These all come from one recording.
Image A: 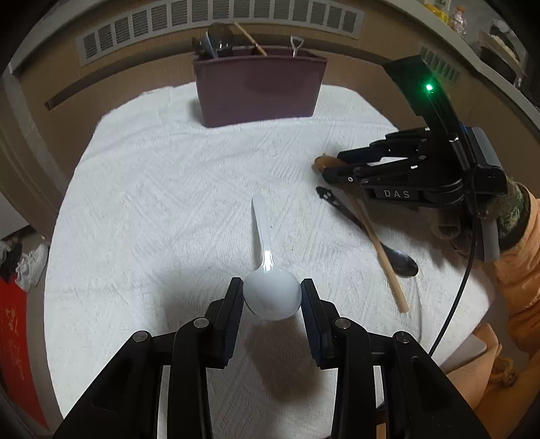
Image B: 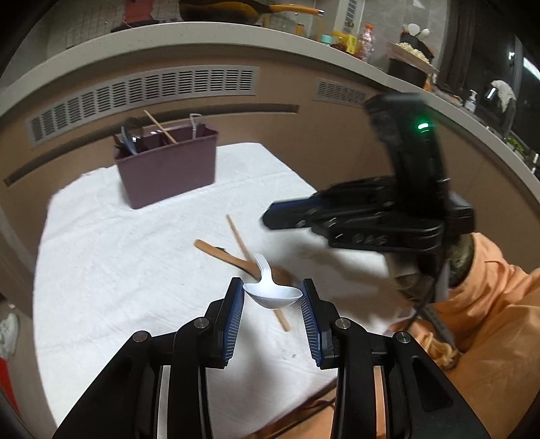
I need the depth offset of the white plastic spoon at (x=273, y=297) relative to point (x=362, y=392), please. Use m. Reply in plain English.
Roughly 0.067 meters farther from the camera.
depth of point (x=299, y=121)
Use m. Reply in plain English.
0.589 meters, roughly.
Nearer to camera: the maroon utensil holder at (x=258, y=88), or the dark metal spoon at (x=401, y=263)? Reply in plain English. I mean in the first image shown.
It's the dark metal spoon.
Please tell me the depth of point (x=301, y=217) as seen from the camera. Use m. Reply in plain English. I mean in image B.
Roughly 0.158 meters.
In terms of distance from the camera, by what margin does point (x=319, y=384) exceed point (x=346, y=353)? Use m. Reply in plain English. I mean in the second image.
Just about 0.116 meters.
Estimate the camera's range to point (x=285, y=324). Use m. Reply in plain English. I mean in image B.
I'd say 0.228 meters.
